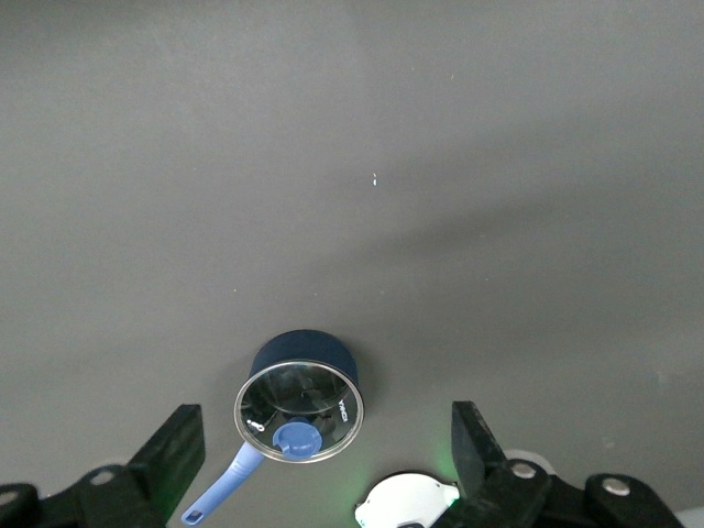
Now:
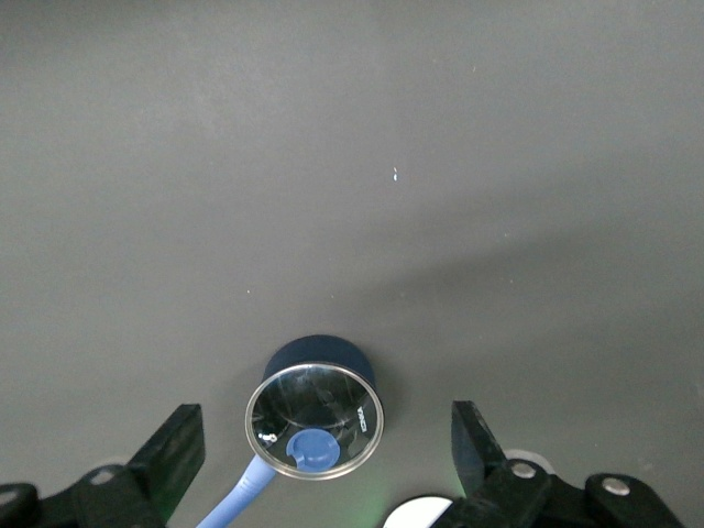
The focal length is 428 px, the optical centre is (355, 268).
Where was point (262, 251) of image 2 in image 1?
[247, 252]
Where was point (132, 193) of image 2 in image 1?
[118, 198]
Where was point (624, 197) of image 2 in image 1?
[595, 200]
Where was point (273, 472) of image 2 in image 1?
[262, 457]
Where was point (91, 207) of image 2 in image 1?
[79, 212]
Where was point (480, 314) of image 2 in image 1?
[456, 309]
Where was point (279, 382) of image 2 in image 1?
[266, 377]
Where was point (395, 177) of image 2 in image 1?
[374, 182]
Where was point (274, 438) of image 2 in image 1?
[261, 428]
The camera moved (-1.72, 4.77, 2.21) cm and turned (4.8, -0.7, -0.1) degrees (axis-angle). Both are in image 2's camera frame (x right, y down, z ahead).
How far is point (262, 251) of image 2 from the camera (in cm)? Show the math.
Same point in image 1: (247, 252)
Lens distortion: small
With the camera's turn undone = (247, 252) rotated by (-4.8, 0.7, 0.1) degrees = (253, 288)
Disparity in y = 288 - 251 = 37 px
Pixels from centre = 288 - 268 = 20 px
Depth = (focal length * move down - pixels from centre * move ahead) / disparity = (428 * 4.77 - 20 * 2.21) / 37 = (2041.56 - 44.2) / 37 = 1997.36 / 37 = 54.0 cm
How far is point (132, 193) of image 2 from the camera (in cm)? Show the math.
Same point in image 1: (118, 198)
Lens distortion: small
With the camera's turn undone = (118, 198) rotated by (-4.8, 0.7, 0.1) degrees = (127, 234)
Disparity in y = 234 - 193 = 41 px
Pixels from centre = 234 - 268 = -34 px
Depth = (focal length * move down - pixels from centre * move ahead) / disparity = (428 * 4.77 - (-34) * 2.21) / 41 = (2041.56 - (-75.14)) / 41 = 2116.7 / 41 = 51.6 cm
